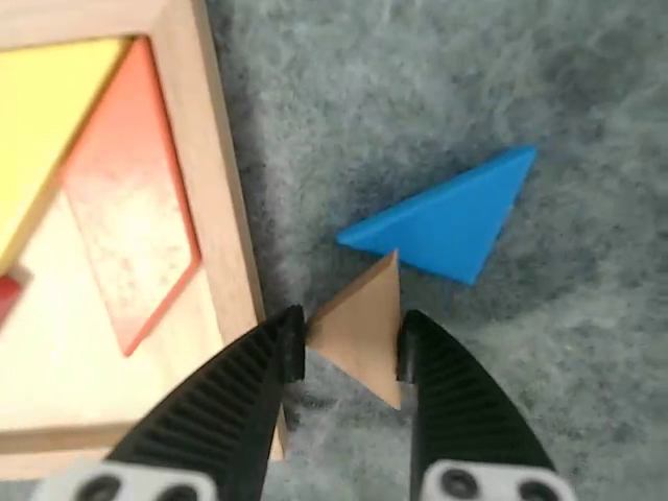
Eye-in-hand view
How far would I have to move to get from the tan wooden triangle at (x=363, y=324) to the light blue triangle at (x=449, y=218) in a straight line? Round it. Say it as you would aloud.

Three centimetres.

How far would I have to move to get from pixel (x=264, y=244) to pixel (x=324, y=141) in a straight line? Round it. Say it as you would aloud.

Three centimetres.

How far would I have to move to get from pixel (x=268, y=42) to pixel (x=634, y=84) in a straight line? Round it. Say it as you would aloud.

Eight centimetres.

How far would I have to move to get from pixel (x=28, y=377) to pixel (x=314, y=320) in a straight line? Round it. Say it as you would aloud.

Eight centimetres.

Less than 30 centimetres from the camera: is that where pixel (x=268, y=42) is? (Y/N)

Y.

